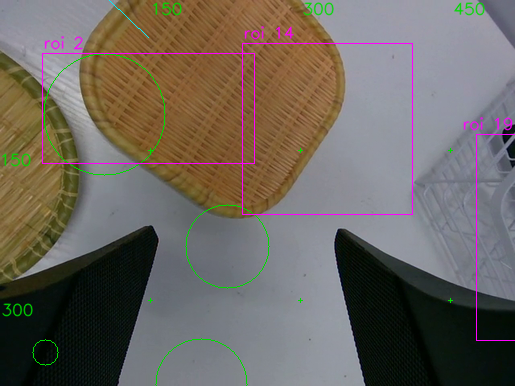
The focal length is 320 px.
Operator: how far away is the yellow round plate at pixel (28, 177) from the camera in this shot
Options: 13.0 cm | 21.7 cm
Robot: 21.7 cm
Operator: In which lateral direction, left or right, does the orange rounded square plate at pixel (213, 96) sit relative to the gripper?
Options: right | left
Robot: left
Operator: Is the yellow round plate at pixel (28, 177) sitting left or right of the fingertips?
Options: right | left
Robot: left
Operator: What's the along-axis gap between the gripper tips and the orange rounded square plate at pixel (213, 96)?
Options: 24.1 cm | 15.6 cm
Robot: 15.6 cm
